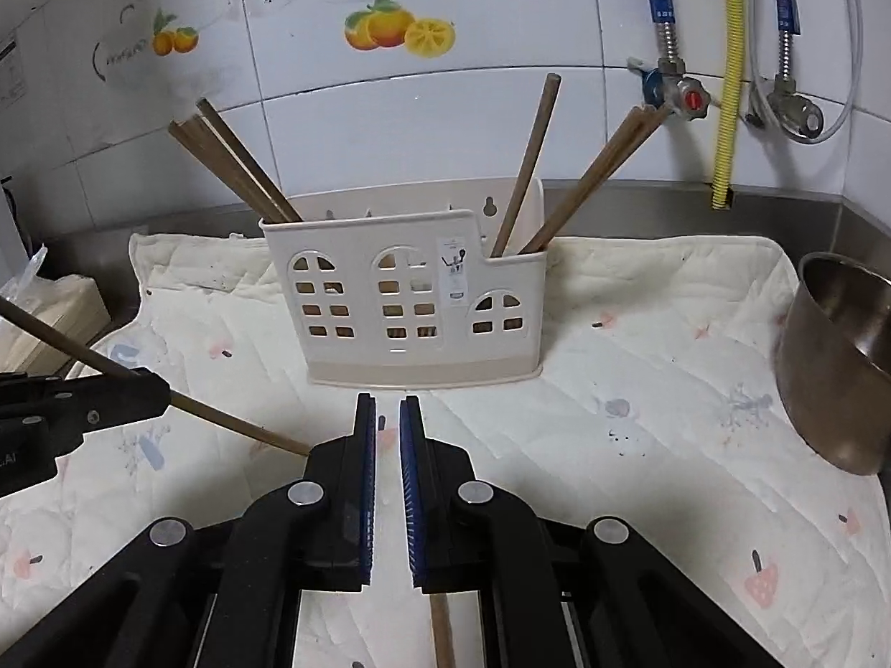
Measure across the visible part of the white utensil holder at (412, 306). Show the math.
Real span ≈ 18.6 cm
Edge pixels: (284, 294), (544, 277)
Span in the image = √((544 − 284)² + (294 − 277)²) = 261 px
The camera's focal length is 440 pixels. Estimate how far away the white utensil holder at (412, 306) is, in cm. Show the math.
Distance from the camera = focal length × real span ÷ span in the image = 440 × 18.6 ÷ 261 = 31.4 cm
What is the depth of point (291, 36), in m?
0.368
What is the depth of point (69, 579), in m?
0.199
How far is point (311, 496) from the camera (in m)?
0.078
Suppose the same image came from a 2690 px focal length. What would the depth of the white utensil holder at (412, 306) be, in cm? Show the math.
Distance from the camera = focal length × real span ÷ span in the image = 2690 × 18.6 ÷ 261 = 191.7 cm
